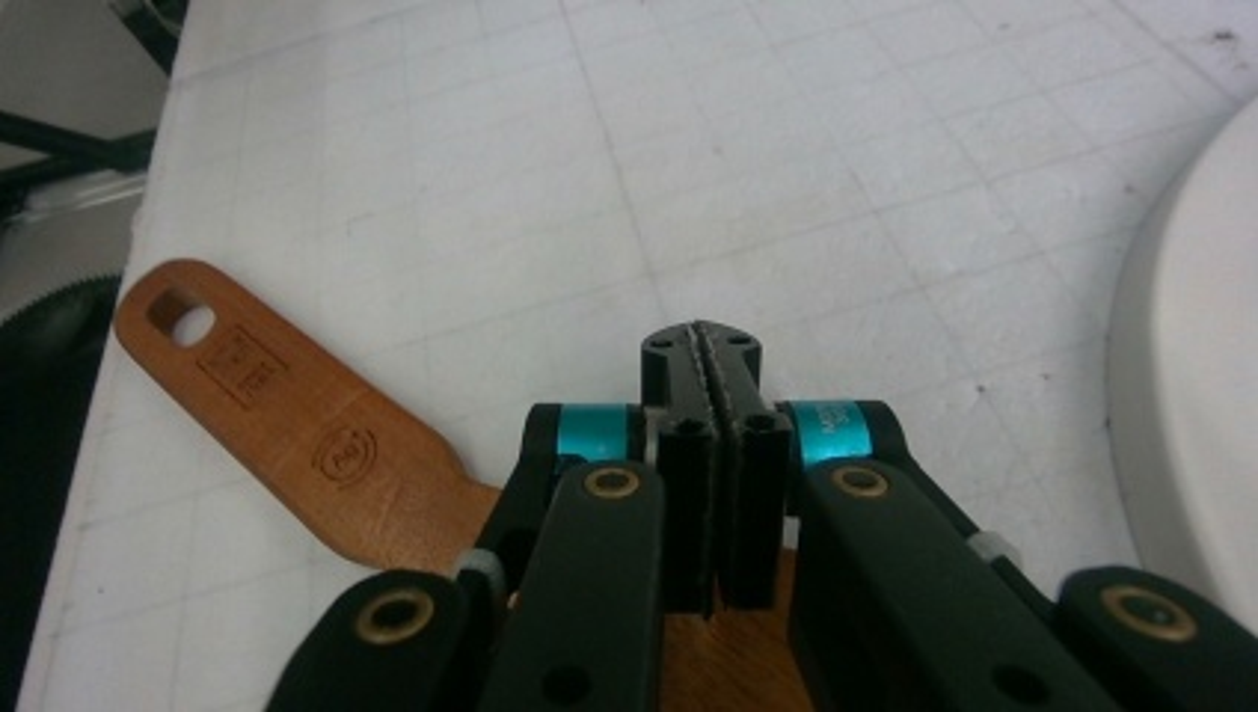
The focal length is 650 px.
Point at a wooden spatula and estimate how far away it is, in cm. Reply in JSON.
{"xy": [360, 467], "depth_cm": 10.9}
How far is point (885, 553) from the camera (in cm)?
5.4
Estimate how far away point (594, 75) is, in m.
0.167
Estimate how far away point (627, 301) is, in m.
0.129
